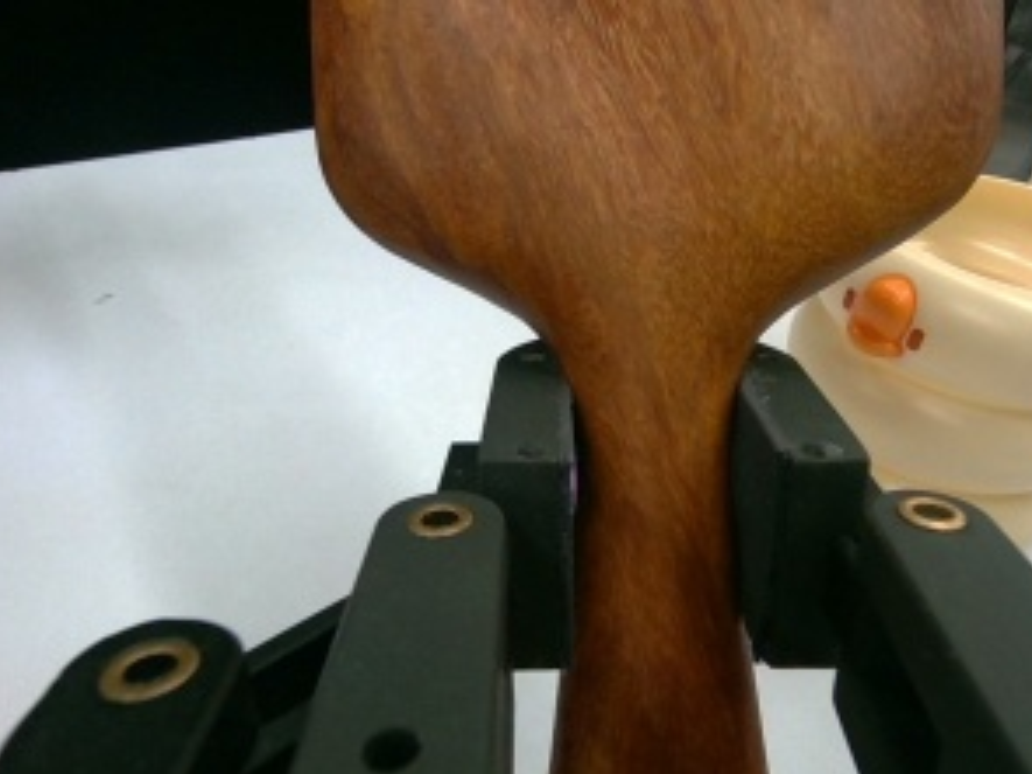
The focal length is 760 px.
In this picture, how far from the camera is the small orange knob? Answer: 202mm
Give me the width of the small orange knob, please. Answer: 16mm
